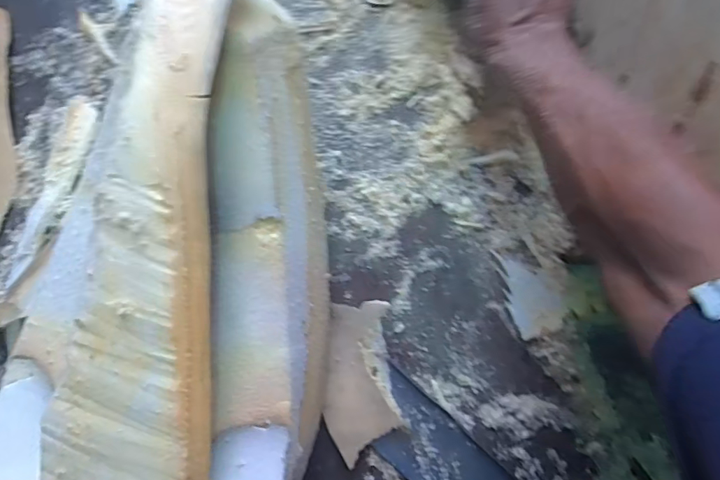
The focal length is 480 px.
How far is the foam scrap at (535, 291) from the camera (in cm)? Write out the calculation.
Edges: (503, 256), (526, 342)
Actual size ≈ 9.1 cm
Size in the image = sqrt((526 - 503)^2 + (342 - 256)^2) = 89 px
Depth = focal length * actual size / size in the image = 480 * 9.1 / 89 = 49.1 cm
